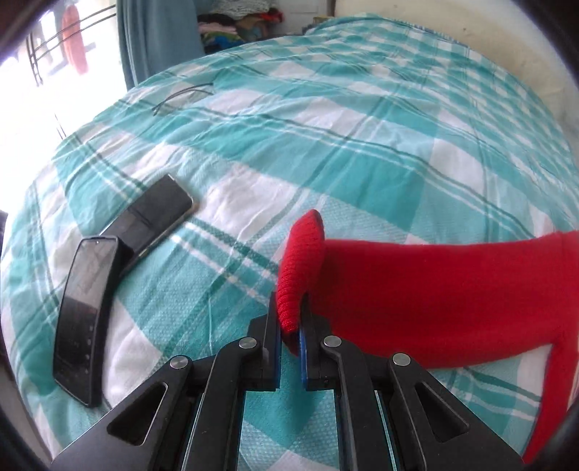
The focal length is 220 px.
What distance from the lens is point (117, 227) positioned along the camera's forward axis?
17.3cm

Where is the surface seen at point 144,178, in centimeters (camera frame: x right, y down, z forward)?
(-16.4, -7.2, 21.2)

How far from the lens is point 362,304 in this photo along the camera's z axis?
12.1 centimetres

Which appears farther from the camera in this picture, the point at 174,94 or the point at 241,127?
the point at 174,94

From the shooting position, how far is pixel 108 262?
144 mm

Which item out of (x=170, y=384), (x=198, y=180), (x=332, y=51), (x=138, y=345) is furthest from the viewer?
(x=332, y=51)

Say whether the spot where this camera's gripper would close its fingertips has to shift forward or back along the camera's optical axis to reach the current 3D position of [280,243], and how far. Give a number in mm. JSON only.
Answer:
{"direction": "forward", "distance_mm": 25}

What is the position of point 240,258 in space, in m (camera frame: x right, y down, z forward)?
(-0.032, 0.012, 0.150)

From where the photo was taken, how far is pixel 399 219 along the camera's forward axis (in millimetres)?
157

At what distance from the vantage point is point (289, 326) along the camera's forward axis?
8.9 cm

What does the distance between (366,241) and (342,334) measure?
0.213 feet

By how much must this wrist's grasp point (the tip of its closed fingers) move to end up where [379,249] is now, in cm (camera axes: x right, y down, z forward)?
(6.1, -2.9, 0.7)

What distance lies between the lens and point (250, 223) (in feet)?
0.54

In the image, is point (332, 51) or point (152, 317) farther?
point (332, 51)

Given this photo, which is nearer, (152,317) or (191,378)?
(191,378)

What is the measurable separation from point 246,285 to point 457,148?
0.942 feet

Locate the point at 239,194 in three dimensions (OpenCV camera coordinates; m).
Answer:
(-0.040, -0.039, 0.183)

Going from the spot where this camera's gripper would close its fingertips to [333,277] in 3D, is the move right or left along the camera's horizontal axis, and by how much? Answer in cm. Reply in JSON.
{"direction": "right", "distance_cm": 2.8}

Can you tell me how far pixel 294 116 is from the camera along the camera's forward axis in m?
0.25

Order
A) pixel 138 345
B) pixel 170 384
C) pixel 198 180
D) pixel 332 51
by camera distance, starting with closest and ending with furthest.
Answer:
pixel 170 384 → pixel 138 345 → pixel 198 180 → pixel 332 51

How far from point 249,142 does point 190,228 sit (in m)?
0.12

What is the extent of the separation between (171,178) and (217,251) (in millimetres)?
111

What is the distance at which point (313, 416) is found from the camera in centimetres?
9.5

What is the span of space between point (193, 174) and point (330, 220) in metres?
0.14

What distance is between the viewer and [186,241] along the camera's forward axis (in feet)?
0.53

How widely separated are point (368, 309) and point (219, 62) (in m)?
0.68

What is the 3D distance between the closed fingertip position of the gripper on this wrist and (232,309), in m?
0.04
